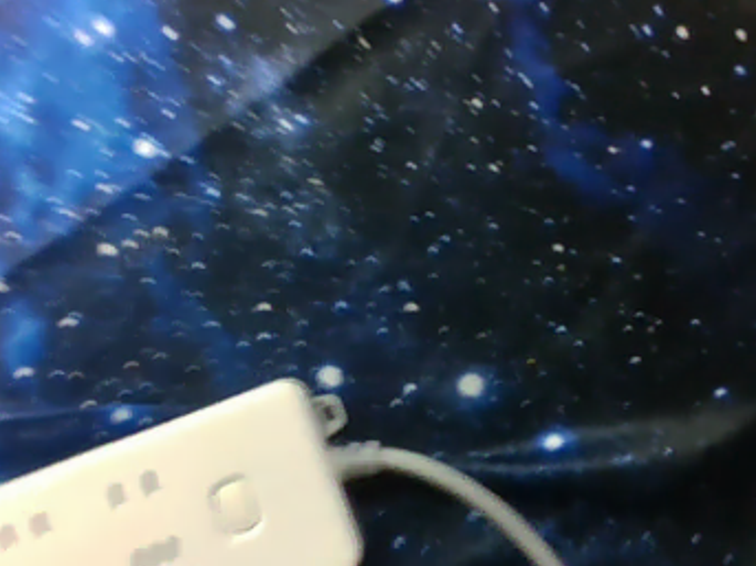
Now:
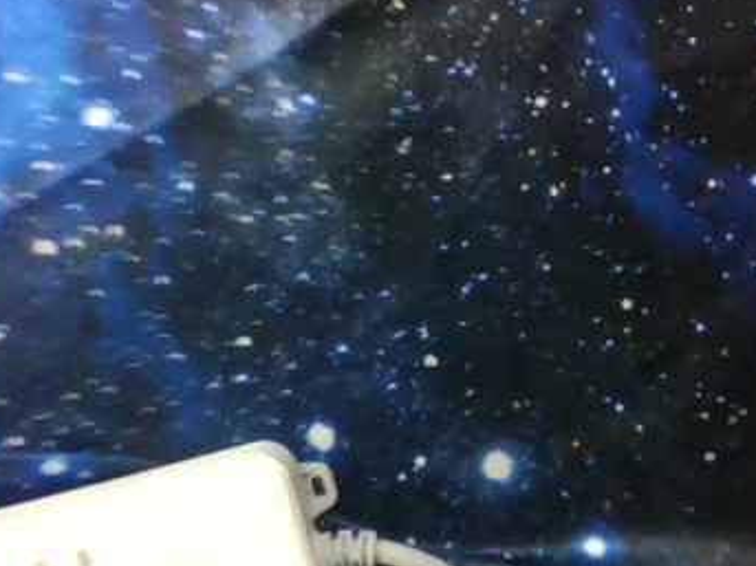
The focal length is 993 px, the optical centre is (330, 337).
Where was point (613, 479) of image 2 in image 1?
[563, 386]
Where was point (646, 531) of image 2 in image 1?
[593, 425]
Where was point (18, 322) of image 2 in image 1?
[88, 309]
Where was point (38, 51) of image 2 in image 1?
[98, 104]
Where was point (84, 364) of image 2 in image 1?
[141, 337]
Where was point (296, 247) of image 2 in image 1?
[300, 230]
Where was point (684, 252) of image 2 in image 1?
[597, 203]
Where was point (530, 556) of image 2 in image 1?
[503, 453]
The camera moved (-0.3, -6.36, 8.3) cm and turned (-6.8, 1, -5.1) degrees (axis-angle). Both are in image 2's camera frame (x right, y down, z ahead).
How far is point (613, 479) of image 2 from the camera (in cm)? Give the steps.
In image 1: (563, 386)
Lens distortion: small
Without the rotation = (563, 386) rotated by (6.8, -1, 5.1) degrees = (545, 288)
Parallax in y = 288 - 479 = -191 px
Pixels from centre = 288 - 337 = -49 px
Depth = (focal length * move down - pixels from centre * move ahead) / parallax = (993 * (-6.36) - (-49) * 8.3) / (-191) = (-6315.48 - (-406.7)) / (-191) = -5908.78 / (-191) = 30.9 cm
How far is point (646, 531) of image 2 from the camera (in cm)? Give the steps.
In image 1: (593, 425)
Lens distortion: small
Without the rotation = (593, 425) rotated by (6.8, -1, 5.1) degrees = (570, 329)
Parallax in y = 329 - 531 = -202 px
Pixels from centre = 329 - 337 = -8 px
Depth = (focal length * move down - pixels from centre * move ahead) / parallax = (993 * (-6.36) - (-8) * 8.3) / (-202) = (-6315.48 - (-66.4)) / (-202) = -6249.08 / (-202) = 30.9 cm
